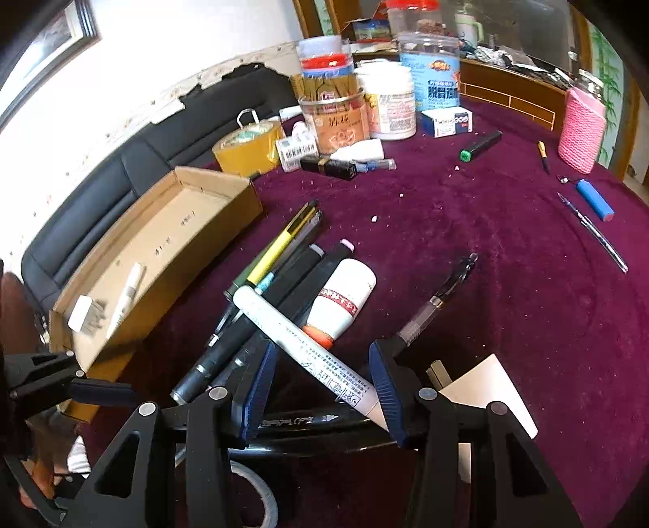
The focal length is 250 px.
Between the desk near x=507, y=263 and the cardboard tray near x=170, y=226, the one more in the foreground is the desk.
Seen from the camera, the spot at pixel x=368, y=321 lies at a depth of 16.0 centimetres.
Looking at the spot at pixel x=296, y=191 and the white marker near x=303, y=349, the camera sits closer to the white marker near x=303, y=349.
